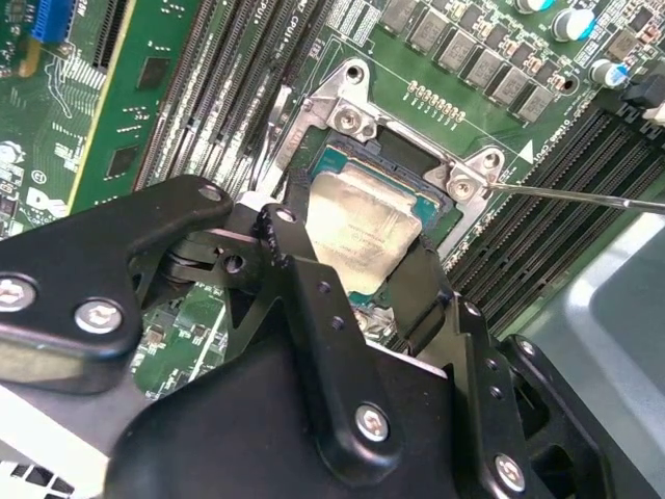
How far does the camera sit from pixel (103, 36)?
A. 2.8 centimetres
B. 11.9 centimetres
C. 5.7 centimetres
B
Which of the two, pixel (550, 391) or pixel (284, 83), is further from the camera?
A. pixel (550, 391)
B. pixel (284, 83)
B
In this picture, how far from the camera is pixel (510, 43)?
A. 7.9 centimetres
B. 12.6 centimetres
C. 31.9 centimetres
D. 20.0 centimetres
B
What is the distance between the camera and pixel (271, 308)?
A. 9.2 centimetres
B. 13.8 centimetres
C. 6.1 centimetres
A
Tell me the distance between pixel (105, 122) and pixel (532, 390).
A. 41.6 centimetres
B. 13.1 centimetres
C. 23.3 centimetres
B
